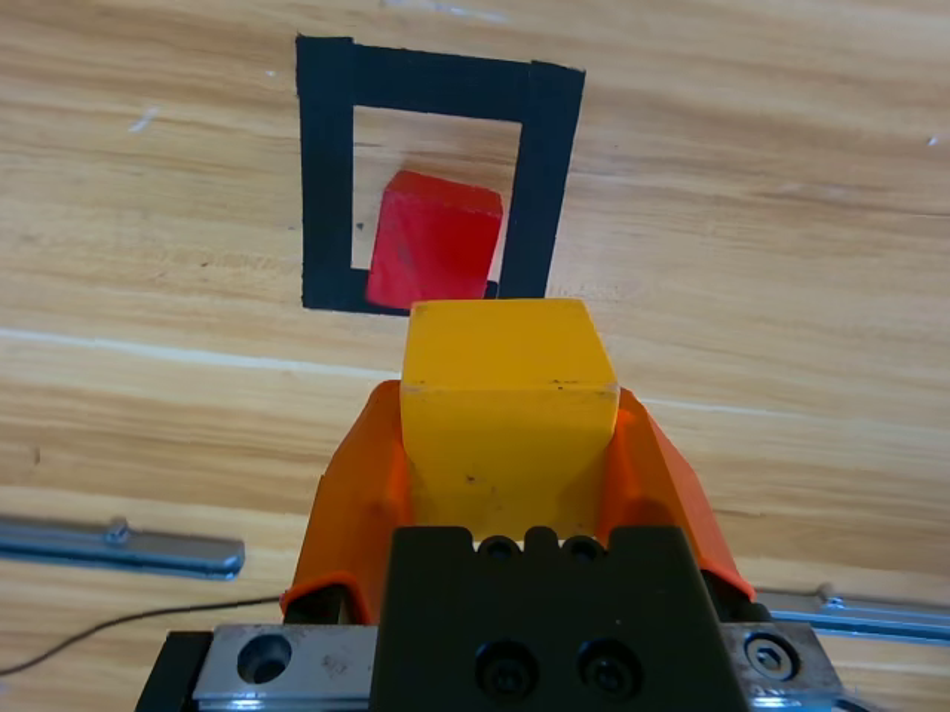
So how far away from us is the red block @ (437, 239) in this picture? 19.3 cm
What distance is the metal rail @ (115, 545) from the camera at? 30.3 cm
